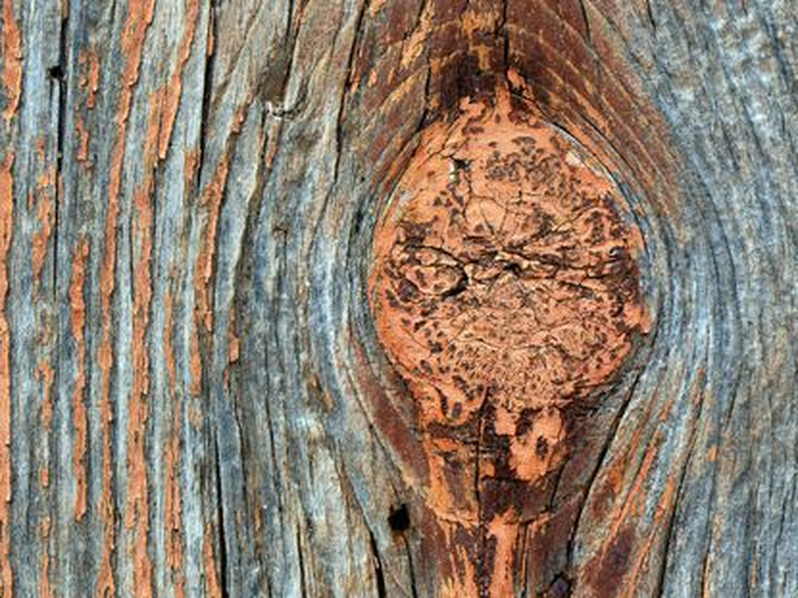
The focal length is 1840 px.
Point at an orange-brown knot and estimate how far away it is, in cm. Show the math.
Location: (504, 283)
Edges: (504, 95), (508, 475)
Size in pixels = √((508 − 504)² + (475 − 95)²) = 380 px
True size ≈ 4.2 cm
Distance from the camera = focal length × true size / size in pixels = 1840 × 4.2 / 380 = 20.3 cm
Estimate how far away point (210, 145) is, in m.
0.21
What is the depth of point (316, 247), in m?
0.21
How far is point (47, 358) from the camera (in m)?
0.21
